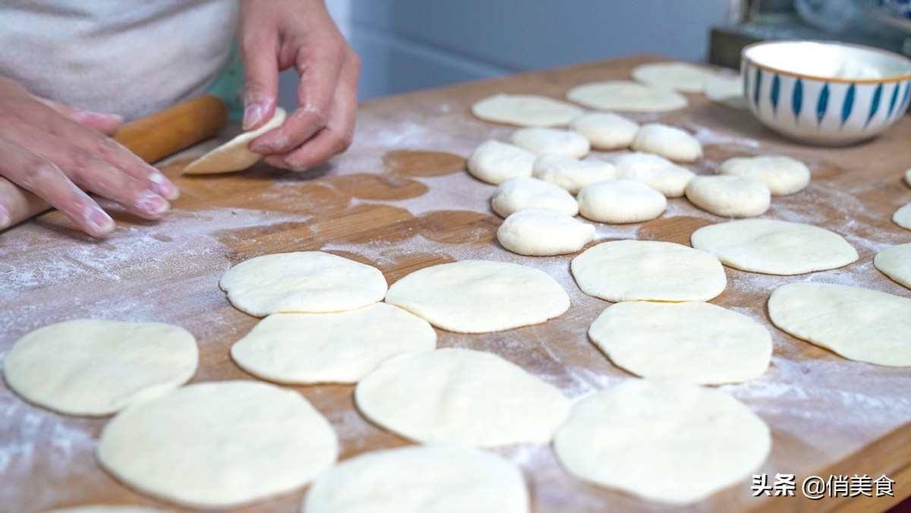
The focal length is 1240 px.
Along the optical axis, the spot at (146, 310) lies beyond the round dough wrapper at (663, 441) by 100mm.
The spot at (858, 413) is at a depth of 551mm.
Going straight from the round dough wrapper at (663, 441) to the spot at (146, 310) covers 270mm.
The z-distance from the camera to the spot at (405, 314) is 625mm.
